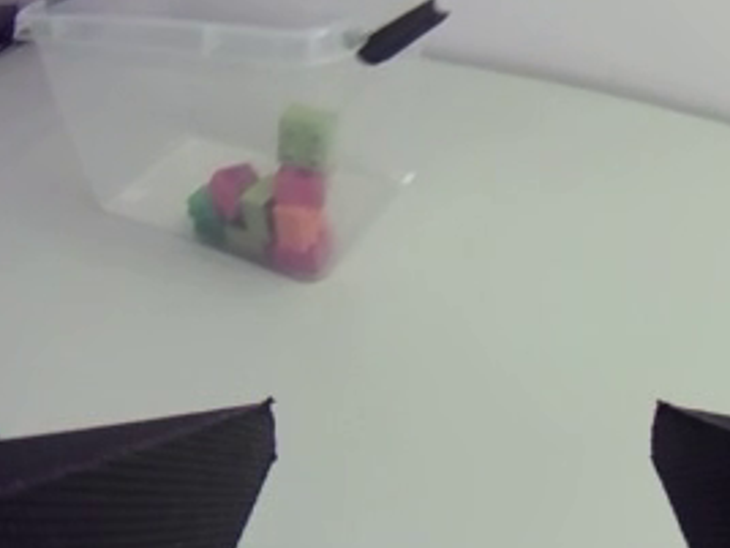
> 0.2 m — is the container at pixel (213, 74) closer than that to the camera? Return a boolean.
false
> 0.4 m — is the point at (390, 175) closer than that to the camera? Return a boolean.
false
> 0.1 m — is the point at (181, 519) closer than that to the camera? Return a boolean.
true
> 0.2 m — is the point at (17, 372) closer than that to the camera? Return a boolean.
false
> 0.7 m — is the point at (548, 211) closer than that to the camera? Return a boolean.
true
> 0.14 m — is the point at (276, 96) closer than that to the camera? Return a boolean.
false
